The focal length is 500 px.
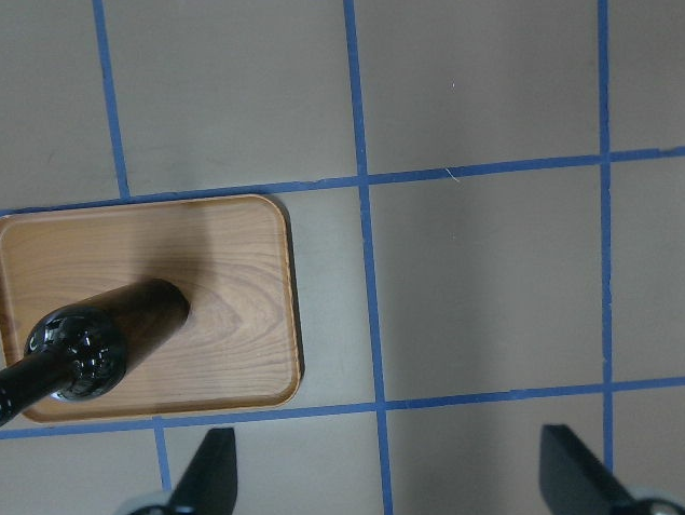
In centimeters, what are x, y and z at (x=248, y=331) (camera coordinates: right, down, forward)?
(-9.8, 7.8, 52.2)

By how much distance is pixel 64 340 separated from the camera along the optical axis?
0.348m

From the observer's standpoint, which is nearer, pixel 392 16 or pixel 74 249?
pixel 392 16

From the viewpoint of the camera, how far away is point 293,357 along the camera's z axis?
0.524 m

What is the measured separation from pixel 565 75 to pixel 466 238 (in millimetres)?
184

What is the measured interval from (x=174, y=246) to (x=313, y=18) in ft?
0.865

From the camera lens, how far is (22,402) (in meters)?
0.292

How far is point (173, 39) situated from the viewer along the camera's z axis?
488 millimetres

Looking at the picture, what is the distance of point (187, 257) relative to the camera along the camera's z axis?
1.687ft

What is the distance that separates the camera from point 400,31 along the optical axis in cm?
48.4

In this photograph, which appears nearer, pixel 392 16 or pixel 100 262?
pixel 392 16

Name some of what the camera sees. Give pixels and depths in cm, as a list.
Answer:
- bottle (106,340): 36.3 cm

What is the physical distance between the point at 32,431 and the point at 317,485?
1.032 feet

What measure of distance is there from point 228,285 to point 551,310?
1.100 ft

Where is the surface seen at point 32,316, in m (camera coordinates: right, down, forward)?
(-0.324, 0.062, 0.524)

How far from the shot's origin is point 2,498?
1.813ft

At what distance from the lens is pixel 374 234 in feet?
1.671
